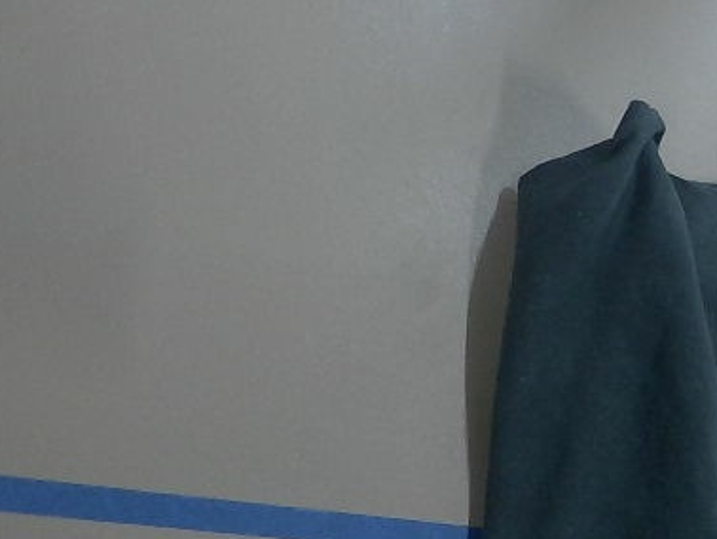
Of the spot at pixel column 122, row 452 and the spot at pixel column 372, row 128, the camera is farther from the spot at pixel column 372, row 128.
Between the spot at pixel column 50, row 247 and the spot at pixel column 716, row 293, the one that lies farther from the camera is the spot at pixel column 716, row 293.
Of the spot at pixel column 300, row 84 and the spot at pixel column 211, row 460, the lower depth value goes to the spot at pixel column 211, row 460.
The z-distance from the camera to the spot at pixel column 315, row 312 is 0.317 metres.
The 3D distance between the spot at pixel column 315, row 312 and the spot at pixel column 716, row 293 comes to 0.177 metres.
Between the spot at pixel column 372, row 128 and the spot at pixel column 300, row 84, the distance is 0.033 metres.
